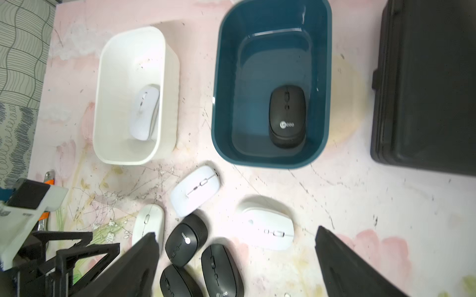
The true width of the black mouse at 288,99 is 5.6 centimetres.
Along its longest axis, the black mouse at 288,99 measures 9.7 centimetres.
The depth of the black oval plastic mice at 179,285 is 30.0 centimetres.
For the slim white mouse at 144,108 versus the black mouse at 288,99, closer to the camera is the black mouse.
